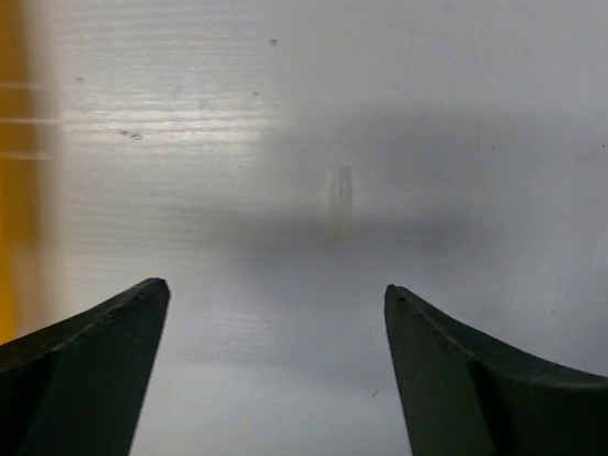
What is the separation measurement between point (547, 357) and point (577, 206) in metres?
0.078

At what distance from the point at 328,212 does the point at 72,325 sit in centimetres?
12.8

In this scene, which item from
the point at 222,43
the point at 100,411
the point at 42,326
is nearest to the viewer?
the point at 100,411

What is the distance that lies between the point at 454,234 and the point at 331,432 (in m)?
0.122

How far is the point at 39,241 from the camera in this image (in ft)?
0.665

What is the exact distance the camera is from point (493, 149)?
0.661 ft

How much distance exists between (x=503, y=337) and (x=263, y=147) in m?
0.153

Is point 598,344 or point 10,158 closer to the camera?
point 10,158

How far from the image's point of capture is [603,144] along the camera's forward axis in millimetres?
203

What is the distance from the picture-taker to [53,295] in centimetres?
20.8

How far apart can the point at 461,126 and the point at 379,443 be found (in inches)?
6.59

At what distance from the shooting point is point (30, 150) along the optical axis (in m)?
0.195

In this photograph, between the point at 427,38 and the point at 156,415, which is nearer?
the point at 427,38

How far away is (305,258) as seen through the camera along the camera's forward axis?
20.8 centimetres

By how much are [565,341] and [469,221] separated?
83mm

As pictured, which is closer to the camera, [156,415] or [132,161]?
[132,161]

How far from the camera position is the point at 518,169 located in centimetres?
20.3

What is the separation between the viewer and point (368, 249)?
0.684ft

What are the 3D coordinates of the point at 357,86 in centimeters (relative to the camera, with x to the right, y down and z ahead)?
(2.4, -6.3, 19.5)

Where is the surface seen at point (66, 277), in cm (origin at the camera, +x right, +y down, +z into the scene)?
(-11.7, 2.5, 20.7)

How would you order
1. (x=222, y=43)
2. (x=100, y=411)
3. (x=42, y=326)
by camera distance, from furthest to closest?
(x=42, y=326) > (x=222, y=43) > (x=100, y=411)

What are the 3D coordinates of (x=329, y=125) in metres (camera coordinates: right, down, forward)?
(0.011, -0.046, 0.197)

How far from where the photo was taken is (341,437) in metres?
0.227
